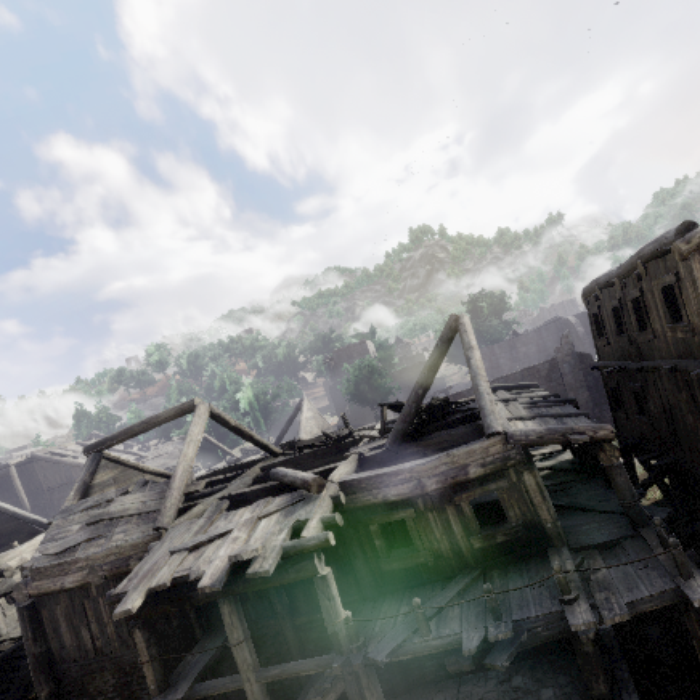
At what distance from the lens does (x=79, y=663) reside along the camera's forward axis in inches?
570

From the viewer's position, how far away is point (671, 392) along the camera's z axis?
490 inches

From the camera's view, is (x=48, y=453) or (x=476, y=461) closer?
(x=476, y=461)

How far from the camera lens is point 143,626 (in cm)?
1156

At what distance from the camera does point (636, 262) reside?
1266 cm

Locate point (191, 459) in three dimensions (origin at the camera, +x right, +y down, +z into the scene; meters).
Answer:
(-4.73, 3.46, 16.08)

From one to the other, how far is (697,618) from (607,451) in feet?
12.8

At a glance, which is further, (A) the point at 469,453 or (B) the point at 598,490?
(B) the point at 598,490

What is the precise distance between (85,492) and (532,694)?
1538 cm

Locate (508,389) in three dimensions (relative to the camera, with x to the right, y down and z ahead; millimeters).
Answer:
(7077, 1819, 22077)

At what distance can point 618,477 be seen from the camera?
435 inches

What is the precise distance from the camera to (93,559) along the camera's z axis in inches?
568

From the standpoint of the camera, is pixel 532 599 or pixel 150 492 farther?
pixel 150 492

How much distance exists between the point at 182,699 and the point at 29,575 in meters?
7.07

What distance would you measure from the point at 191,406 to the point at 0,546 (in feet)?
53.5

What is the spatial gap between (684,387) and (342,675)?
10.2 m

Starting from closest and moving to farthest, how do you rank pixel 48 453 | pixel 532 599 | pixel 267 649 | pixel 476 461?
pixel 532 599 < pixel 476 461 < pixel 267 649 < pixel 48 453

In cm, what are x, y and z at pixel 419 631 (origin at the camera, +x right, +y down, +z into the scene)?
(145, 586, 992)

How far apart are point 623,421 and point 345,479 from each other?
11.1 metres

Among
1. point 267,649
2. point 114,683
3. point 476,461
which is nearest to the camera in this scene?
point 476,461

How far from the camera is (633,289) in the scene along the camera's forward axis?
13.6 meters

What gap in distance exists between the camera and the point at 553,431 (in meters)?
11.5

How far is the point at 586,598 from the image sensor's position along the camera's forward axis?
9219 millimetres
